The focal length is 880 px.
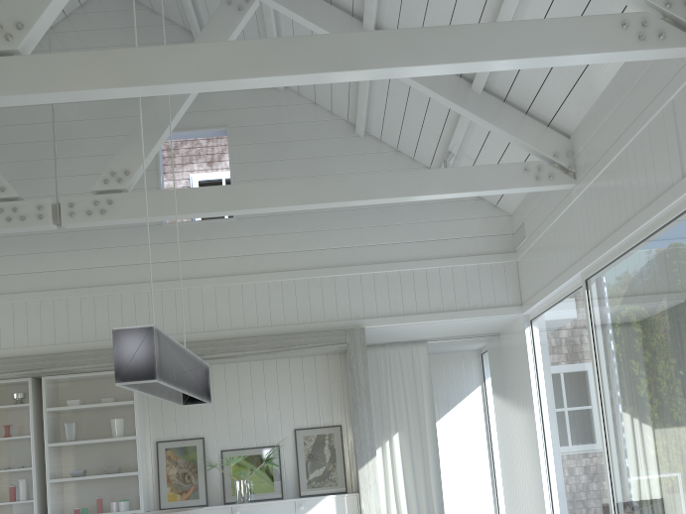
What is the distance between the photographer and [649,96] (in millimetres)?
5315

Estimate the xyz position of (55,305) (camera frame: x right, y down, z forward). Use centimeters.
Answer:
(-292, 49, 893)

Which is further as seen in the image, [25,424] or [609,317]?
[25,424]

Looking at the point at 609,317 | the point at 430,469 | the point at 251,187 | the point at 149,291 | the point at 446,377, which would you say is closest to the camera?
the point at 609,317

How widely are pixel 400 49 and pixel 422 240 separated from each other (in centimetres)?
465

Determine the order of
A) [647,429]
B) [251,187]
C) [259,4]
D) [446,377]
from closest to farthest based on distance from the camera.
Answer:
[647,429]
[251,187]
[259,4]
[446,377]

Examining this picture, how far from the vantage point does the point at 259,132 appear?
9355mm

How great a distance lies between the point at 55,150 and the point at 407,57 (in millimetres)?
3481

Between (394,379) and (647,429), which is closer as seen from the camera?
(647,429)

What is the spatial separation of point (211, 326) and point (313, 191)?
2.64 meters

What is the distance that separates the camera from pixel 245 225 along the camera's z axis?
9.13 meters

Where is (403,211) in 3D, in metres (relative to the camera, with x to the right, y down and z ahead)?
(0.63, -0.46, 9.19)

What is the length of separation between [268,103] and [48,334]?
329cm

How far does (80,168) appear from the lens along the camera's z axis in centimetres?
925

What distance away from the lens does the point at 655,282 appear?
5.45 meters

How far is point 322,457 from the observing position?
29.2 ft

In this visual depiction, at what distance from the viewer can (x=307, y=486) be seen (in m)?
8.83

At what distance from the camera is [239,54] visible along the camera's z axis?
4566 millimetres

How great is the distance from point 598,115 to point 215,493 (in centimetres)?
531

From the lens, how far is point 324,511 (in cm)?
855

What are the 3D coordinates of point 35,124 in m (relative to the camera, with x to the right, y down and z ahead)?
(-3.19, -1.36, 9.35)

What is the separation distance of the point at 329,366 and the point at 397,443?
4.89ft

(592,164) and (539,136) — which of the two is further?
(539,136)
